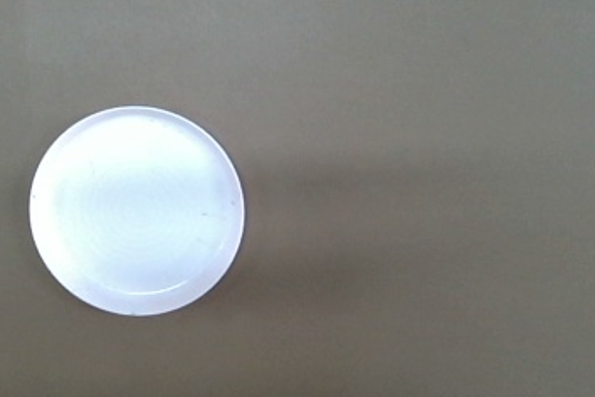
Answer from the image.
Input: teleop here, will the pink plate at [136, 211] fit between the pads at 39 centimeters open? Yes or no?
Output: yes
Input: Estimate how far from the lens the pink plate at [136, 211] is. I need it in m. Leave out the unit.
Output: 0.577
